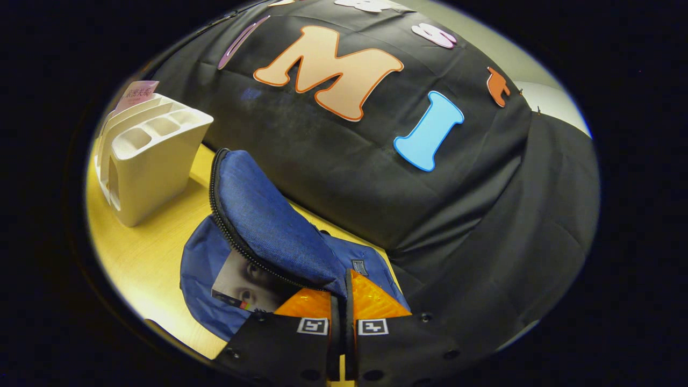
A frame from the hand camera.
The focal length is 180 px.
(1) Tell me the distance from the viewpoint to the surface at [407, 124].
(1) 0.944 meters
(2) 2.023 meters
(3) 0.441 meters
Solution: (3) 0.441 meters
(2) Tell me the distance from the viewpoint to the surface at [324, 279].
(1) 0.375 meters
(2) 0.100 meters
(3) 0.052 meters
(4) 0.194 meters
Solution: (2) 0.100 meters
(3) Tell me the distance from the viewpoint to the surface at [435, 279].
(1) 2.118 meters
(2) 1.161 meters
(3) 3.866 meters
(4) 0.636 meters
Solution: (4) 0.636 meters
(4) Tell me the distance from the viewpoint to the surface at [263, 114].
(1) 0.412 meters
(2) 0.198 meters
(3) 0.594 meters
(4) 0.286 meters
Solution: (1) 0.412 meters
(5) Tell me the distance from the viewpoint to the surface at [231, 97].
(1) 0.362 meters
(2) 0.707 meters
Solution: (1) 0.362 meters
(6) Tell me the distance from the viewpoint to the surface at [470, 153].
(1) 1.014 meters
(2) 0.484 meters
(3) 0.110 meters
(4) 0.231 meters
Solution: (2) 0.484 meters
